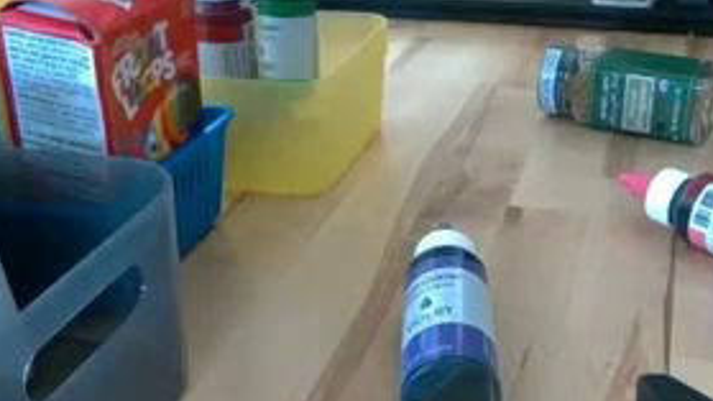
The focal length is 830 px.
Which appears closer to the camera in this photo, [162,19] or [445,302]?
[445,302]

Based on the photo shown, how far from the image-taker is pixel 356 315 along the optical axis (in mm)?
382

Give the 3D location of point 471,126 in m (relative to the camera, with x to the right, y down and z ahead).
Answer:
(0.079, -0.049, 0.555)

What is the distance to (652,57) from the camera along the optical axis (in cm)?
52.6

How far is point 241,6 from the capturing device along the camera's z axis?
1.704 feet

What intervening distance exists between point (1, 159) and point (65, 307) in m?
0.122

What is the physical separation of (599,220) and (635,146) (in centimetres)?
9.8

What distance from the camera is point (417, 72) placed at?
64.7 centimetres

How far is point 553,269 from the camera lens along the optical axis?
1.321ft

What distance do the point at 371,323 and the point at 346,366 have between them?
3.2cm

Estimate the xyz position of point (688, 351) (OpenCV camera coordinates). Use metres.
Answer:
(0.145, 0.065, 0.340)

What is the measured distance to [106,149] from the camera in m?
0.372

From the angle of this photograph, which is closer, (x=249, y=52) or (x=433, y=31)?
(x=249, y=52)

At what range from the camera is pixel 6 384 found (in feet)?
0.815

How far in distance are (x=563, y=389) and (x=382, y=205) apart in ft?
0.582

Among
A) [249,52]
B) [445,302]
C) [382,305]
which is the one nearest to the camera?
[445,302]

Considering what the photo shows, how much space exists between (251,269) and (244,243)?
25mm

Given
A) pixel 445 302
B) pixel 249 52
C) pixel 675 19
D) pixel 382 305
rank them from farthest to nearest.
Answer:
pixel 675 19
pixel 249 52
pixel 382 305
pixel 445 302

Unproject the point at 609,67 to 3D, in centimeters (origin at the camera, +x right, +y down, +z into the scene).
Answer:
(16.5, -8.6, 52.6)

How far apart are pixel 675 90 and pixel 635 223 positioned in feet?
0.374

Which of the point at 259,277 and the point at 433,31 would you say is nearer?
the point at 259,277

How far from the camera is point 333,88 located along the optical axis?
46.1cm

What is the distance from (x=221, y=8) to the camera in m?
0.517
